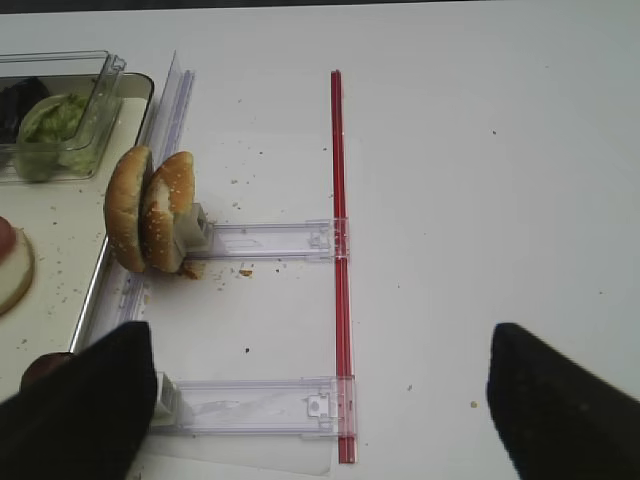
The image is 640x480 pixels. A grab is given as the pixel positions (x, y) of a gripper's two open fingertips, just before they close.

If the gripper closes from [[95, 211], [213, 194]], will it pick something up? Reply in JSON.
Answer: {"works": true}

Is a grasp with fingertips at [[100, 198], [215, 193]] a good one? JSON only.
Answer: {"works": true}

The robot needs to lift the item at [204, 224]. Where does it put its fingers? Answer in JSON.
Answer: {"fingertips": [[101, 202], [212, 195]]}

